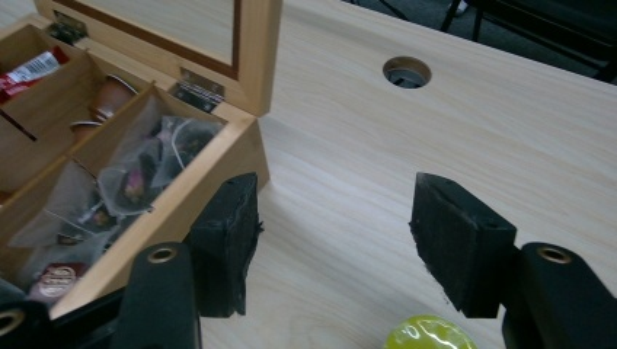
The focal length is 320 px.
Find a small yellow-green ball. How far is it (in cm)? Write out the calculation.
Pixel: (428, 332)
Edges: (390, 331), (464, 331)
Span in pixels = 464 - 390 = 74 px
Physical span ≈ 4.0 cm
Depth = focal length × physical span / span in pixels = 320 × 4.0 / 74 = 17.3 cm
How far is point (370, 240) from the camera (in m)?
0.231
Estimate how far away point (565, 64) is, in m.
1.264
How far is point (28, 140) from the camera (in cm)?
22.5
